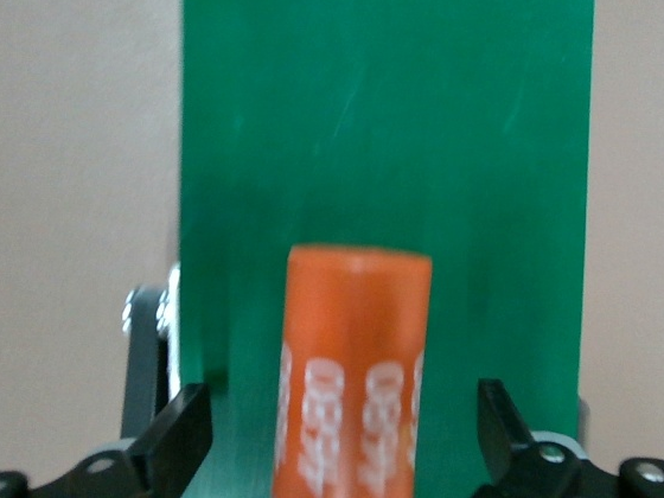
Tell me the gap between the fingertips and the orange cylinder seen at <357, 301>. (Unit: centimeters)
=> 5.7
